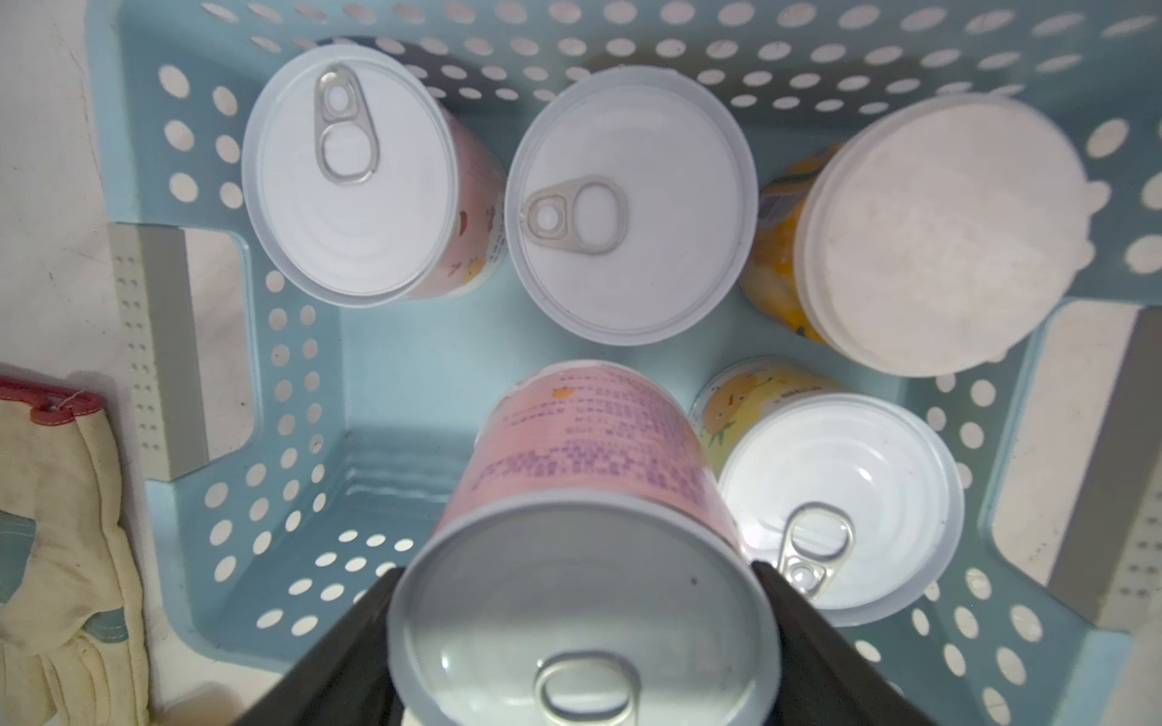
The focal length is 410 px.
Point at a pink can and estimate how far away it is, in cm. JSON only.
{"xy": [373, 185], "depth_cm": 13.3}
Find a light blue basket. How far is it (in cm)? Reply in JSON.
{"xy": [389, 399], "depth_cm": 21.3}
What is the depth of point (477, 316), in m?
0.20
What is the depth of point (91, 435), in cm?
23.1
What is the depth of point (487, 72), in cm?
14.0
